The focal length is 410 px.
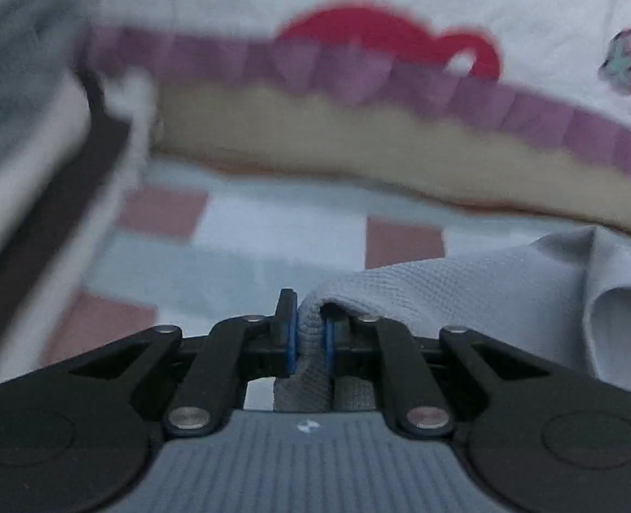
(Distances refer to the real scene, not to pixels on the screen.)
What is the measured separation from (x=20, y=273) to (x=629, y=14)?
48.9cm

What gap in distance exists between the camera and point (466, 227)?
0.357 metres

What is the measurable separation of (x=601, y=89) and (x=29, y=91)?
0.431m

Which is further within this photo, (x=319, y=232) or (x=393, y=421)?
(x=319, y=232)

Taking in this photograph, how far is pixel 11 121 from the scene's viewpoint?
15.5 cm

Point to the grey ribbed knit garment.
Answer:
(491, 298)

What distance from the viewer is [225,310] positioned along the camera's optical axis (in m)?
0.271

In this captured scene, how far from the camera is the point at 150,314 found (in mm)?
260

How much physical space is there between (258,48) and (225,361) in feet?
0.938

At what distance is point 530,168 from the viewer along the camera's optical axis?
347 millimetres

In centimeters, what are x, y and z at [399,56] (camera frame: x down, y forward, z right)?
(-15.6, 28.9, 6.8)

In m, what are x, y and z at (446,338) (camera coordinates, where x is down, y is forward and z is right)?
(0.020, 0.093, 0.031)

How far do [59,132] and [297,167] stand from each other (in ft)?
0.733

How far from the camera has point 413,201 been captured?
37.2 cm

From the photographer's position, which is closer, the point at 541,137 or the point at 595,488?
the point at 595,488

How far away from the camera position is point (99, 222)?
0.899 feet

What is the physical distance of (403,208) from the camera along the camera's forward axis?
0.364 meters

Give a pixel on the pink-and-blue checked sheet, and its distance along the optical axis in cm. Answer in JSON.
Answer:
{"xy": [246, 239], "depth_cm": 31.8}

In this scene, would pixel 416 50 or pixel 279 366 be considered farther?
pixel 416 50
